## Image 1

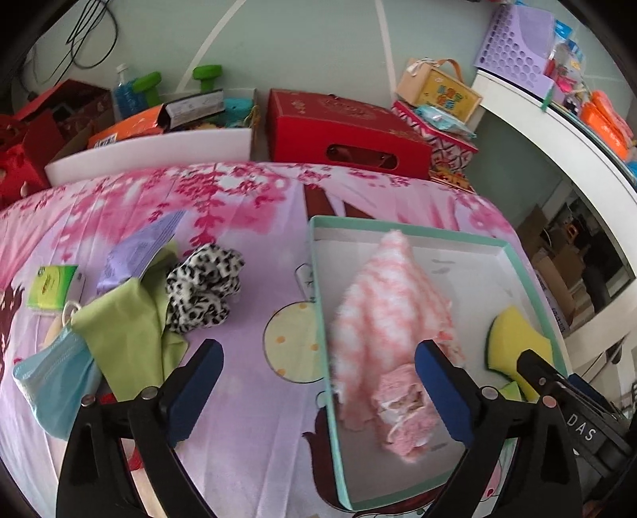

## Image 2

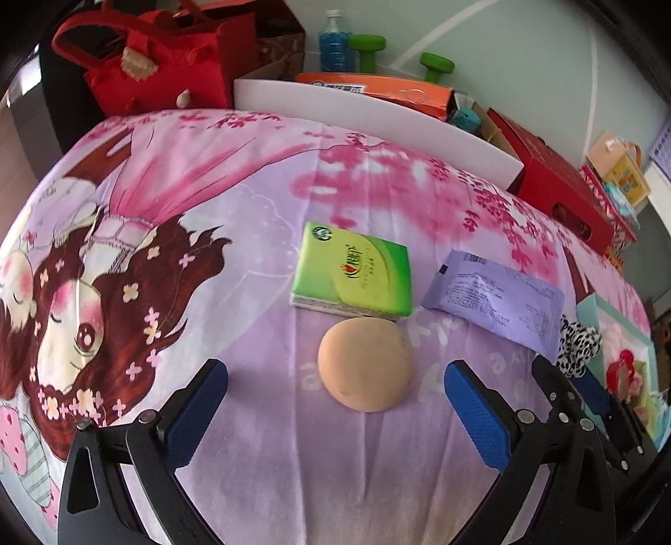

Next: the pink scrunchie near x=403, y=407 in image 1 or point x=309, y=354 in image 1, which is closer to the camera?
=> pink scrunchie near x=403, y=407 in image 1
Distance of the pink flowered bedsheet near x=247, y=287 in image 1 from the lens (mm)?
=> 195
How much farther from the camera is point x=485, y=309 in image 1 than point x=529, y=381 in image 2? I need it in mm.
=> 86
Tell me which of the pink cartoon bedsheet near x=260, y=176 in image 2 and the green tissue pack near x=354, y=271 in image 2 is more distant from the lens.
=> pink cartoon bedsheet
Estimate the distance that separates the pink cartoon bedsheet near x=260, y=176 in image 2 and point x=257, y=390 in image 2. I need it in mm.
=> 159
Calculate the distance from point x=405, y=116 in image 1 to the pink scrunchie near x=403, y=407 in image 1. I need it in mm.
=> 642
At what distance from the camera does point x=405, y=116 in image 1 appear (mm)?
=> 506
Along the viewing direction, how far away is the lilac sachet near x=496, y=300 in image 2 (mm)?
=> 134
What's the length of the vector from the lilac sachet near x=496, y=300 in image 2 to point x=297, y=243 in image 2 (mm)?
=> 129
